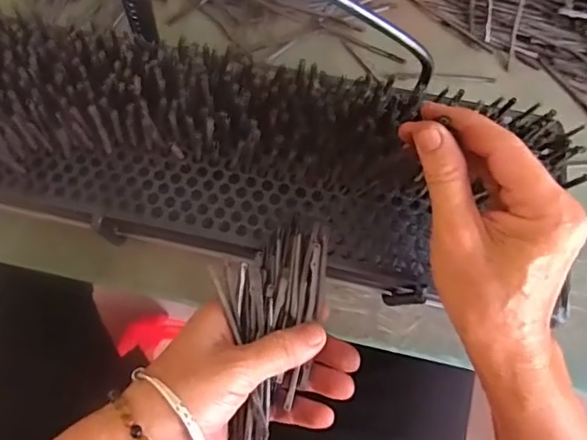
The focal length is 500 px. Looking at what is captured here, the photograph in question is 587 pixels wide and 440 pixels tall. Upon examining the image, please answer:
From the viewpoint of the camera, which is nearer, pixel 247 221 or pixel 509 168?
pixel 509 168

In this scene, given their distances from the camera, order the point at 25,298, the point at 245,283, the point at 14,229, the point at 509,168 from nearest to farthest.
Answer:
the point at 509,168, the point at 245,283, the point at 14,229, the point at 25,298

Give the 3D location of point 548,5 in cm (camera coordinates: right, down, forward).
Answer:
(23.9, -20.8, 49.1)

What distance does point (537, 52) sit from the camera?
1.589 ft

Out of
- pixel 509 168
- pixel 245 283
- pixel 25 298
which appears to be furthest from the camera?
pixel 25 298

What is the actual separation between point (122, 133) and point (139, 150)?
0.69 inches

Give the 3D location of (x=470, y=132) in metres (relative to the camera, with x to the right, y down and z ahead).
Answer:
(0.086, -0.046, 0.262)

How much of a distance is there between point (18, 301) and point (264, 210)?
0.359m

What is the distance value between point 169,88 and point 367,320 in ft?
0.784

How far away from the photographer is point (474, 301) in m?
0.266

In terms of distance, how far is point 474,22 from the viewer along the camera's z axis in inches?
18.92

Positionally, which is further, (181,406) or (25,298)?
(25,298)

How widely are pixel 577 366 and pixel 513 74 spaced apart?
24.8cm

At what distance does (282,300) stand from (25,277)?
37.0cm

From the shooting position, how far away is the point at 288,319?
32.0cm

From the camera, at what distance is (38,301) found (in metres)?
0.543

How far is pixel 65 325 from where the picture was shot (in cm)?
56.2

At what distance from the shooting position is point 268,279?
0.324m

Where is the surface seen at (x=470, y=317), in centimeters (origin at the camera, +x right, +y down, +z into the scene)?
(8.3, 4.4, 27.1)

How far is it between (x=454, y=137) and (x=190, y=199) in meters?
0.171

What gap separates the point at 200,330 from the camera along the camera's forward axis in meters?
0.298

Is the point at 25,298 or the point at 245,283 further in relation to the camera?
the point at 25,298

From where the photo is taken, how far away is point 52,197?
324 mm
